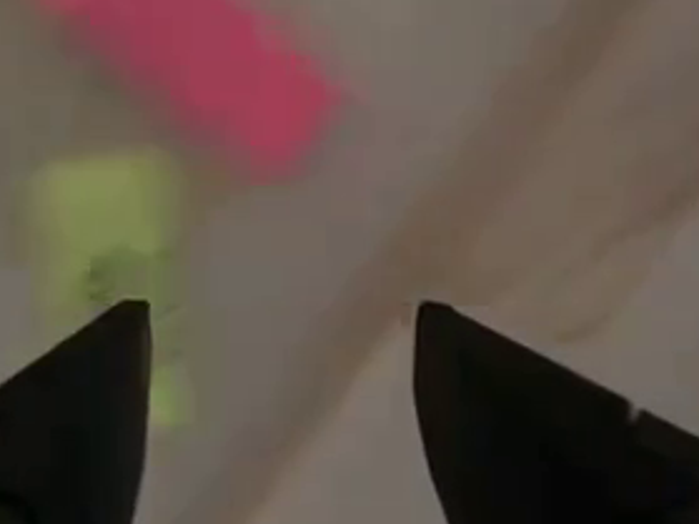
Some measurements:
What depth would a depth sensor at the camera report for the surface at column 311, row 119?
It's 14.0 centimetres away.
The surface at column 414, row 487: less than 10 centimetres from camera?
no
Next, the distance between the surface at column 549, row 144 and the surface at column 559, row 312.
Somewhere around 3.8 centimetres.
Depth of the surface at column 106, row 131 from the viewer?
Maybe 12.5 centimetres.
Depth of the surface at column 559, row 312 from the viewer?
About 18.3 centimetres from the camera.
